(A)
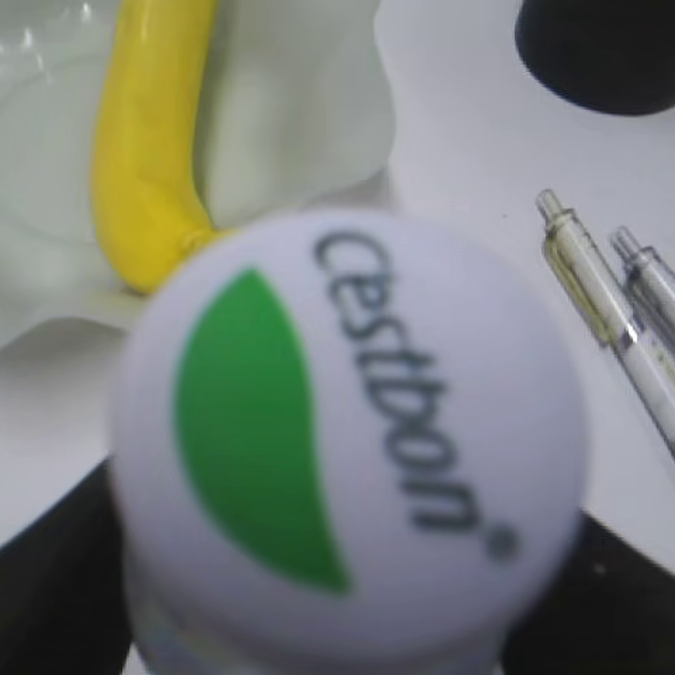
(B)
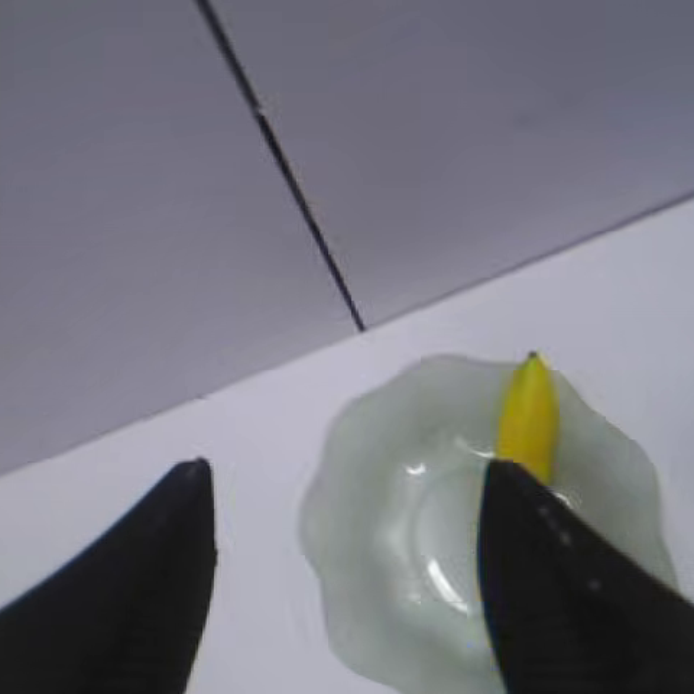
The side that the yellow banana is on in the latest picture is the right.
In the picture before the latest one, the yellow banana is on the left.
